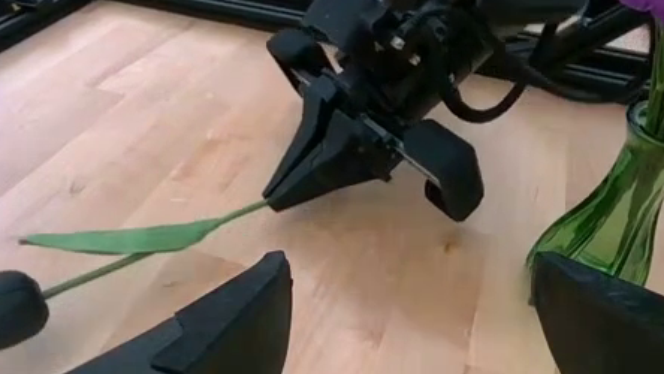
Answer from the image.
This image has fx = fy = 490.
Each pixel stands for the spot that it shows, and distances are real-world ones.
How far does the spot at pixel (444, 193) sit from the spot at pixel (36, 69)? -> 416 millimetres
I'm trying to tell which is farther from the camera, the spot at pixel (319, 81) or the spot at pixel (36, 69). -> the spot at pixel (36, 69)
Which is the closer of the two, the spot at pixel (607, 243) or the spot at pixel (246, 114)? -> the spot at pixel (607, 243)
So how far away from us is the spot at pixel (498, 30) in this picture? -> 263 millimetres
